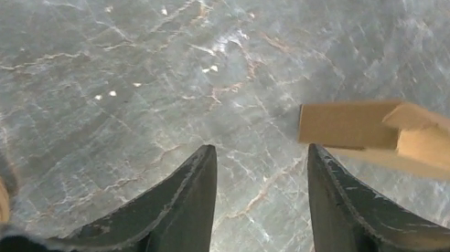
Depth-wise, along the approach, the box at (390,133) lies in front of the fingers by 4 centimeters.
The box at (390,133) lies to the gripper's right.
